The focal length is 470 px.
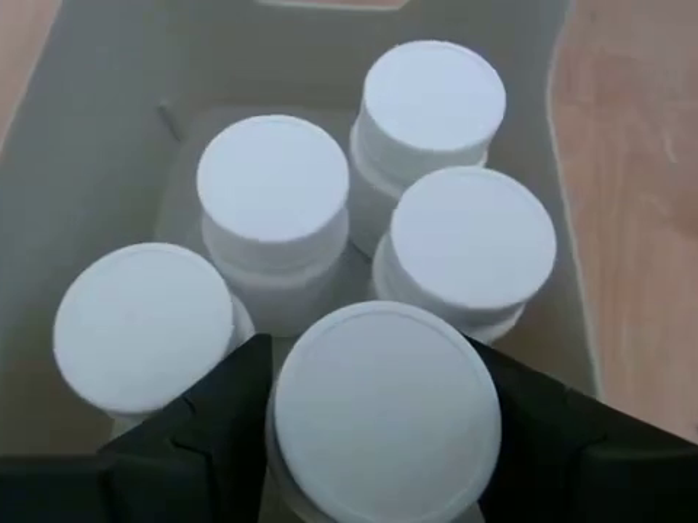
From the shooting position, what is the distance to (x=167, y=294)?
3.54 inches

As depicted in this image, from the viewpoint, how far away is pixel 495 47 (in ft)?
0.53

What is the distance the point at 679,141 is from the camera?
22.2 centimetres

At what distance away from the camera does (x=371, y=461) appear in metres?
0.07

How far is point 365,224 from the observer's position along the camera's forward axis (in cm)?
14.5

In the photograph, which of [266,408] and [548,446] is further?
[266,408]

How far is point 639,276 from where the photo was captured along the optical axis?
18.7cm

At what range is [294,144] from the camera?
0.372 ft

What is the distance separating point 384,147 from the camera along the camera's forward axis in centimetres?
12.2

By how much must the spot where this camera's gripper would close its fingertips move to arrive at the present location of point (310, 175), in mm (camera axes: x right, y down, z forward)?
(-10, -41, 1)

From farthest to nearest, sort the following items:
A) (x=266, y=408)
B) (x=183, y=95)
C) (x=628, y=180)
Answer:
1. (x=628, y=180)
2. (x=183, y=95)
3. (x=266, y=408)

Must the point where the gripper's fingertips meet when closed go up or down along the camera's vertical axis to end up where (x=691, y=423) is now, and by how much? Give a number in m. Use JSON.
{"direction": "down", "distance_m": 0.033}

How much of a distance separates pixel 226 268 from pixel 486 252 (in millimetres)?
62

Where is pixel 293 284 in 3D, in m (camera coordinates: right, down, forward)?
(-0.014, 0.006, 0.118)

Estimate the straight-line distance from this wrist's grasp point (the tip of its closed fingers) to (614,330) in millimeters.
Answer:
115

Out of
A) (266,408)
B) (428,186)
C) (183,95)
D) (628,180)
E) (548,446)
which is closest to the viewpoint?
(548,446)

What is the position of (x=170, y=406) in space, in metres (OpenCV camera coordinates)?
(-0.027, 0.022, 0.069)

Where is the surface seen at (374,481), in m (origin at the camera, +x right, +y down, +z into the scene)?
(0.004, 0.034, 0.072)

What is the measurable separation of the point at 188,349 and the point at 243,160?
0.05 m

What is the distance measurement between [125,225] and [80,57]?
55mm

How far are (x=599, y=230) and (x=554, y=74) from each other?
8.9 cm

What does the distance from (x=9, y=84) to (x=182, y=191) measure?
0.367 feet

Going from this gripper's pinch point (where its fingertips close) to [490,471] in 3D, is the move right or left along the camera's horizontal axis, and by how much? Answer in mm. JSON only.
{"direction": "right", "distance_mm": 21}

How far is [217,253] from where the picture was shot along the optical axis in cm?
11.5

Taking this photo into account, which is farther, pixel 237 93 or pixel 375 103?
pixel 237 93

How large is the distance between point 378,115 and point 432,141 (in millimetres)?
15

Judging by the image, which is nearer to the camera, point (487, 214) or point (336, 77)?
point (487, 214)
